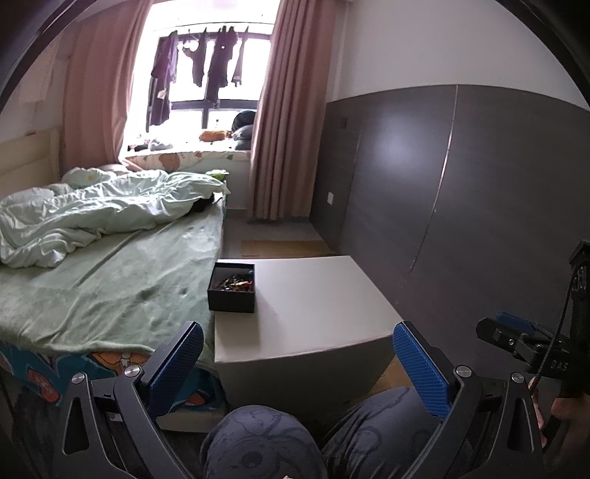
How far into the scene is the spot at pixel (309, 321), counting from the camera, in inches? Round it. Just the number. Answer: 19
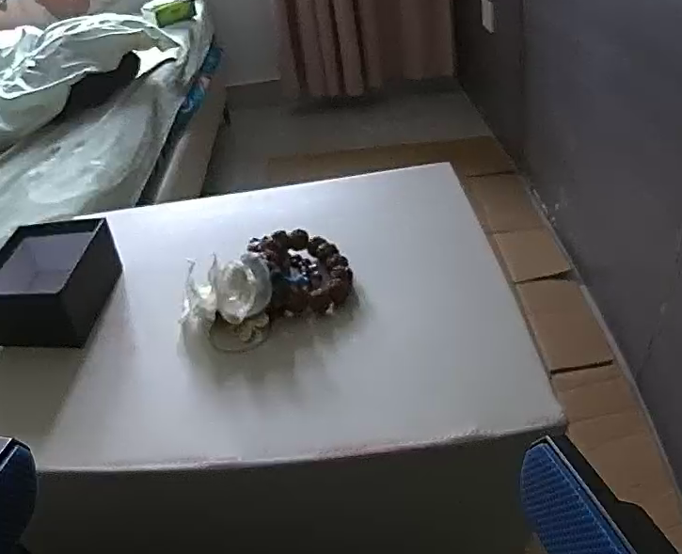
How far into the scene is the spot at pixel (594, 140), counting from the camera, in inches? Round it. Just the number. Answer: 38
